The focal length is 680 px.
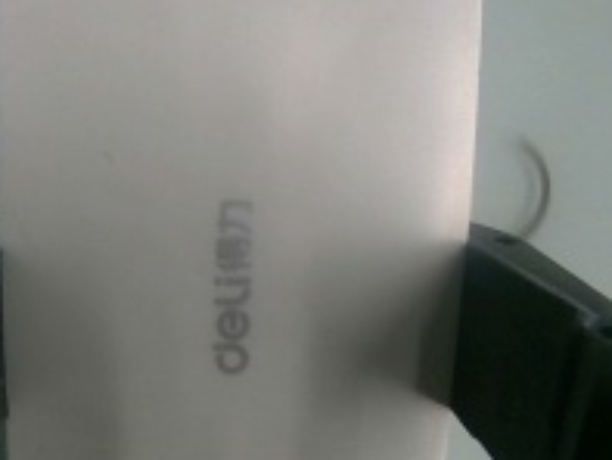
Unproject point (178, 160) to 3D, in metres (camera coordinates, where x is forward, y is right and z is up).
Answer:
(0.082, -0.016, 0.009)

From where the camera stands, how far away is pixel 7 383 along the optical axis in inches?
3.31

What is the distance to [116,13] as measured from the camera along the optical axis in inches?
3.08

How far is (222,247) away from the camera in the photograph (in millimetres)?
85

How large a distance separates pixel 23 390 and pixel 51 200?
2.6 centimetres

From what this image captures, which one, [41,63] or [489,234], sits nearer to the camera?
[41,63]

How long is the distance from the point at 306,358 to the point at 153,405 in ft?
0.069

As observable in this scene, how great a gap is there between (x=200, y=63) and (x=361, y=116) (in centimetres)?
2.1

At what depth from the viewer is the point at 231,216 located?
0.085 metres

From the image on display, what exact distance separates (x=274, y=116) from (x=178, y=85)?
12 millimetres

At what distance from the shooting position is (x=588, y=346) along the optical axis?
0.076m

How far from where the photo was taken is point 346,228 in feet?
0.290

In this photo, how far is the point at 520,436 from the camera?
0.281ft

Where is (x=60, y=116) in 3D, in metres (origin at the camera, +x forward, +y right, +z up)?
(0.079, -0.030, 0.014)

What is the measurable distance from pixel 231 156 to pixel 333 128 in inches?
0.52

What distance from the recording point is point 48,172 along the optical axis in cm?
8.0

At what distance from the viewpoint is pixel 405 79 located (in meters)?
0.088

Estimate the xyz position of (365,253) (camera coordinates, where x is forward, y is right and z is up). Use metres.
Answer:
(0.089, 0.007, -0.003)

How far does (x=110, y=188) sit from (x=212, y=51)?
21mm

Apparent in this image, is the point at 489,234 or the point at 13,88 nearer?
the point at 13,88
